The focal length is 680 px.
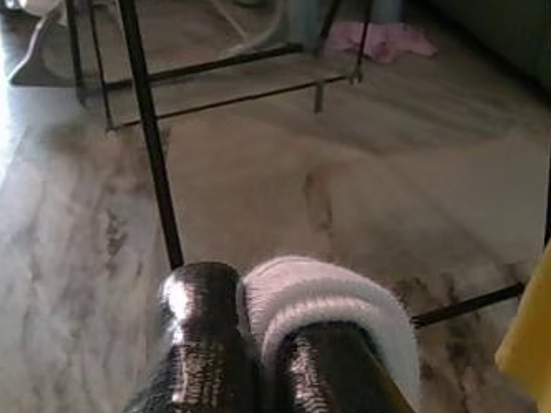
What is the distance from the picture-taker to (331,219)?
1.185 m

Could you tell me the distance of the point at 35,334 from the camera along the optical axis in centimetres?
96.5

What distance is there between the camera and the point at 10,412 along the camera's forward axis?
2.838 feet

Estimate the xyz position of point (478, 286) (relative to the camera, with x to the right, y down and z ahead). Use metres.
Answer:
(0.315, 0.127, 1.086)

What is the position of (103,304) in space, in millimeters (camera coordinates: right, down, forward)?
(-268, 152, 1017)

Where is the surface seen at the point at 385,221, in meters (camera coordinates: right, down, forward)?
(0.187, 0.028, 1.189)

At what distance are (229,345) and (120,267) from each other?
3.411ft

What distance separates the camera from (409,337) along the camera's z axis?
0.094 m

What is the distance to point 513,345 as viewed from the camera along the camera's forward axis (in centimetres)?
53.6

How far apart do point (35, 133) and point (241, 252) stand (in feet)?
1.759

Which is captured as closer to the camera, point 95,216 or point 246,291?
point 246,291

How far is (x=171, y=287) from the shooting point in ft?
0.297

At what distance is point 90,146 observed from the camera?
51.69 inches

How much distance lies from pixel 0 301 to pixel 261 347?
1.035 metres

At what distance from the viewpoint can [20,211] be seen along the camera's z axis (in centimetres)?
116.4

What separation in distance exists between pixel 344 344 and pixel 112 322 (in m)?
0.966

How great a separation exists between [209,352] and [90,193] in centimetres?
119.1

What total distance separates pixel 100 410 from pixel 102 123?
678 millimetres

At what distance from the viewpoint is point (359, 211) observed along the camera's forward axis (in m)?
1.204
